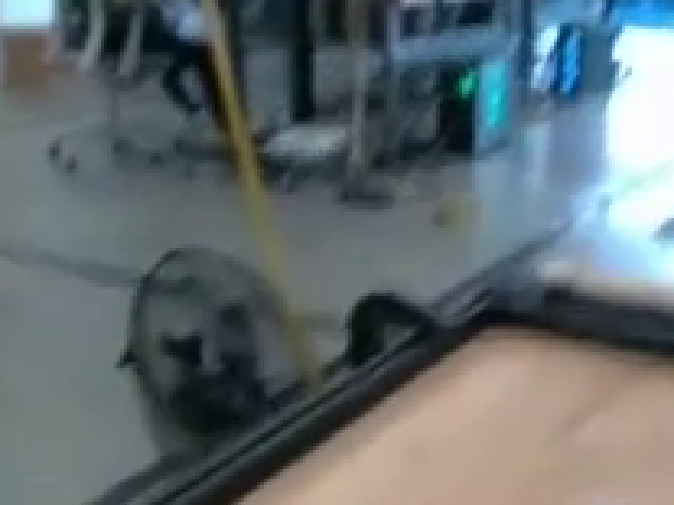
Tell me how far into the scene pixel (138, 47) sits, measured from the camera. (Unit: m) Around 5.24 m.
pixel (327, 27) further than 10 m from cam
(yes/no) no
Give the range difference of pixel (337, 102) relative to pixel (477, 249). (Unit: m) 1.33 m behind.
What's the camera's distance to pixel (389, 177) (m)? That's 4.96 m.
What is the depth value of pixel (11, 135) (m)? 5.63 m from the camera.
